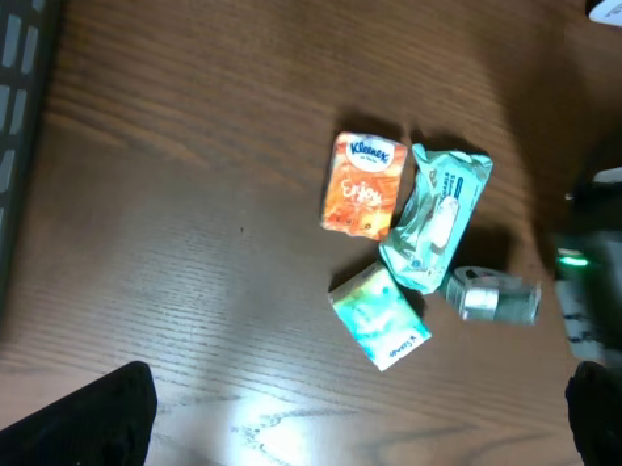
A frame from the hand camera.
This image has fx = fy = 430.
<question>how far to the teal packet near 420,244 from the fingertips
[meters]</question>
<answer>0.240m</answer>
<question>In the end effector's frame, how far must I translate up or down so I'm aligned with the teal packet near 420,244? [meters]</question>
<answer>down: 0.077m</answer>
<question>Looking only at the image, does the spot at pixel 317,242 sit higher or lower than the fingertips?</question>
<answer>higher</answer>
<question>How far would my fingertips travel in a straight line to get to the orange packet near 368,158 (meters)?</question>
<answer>0.236m</answer>
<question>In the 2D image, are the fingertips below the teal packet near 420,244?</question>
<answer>yes</answer>
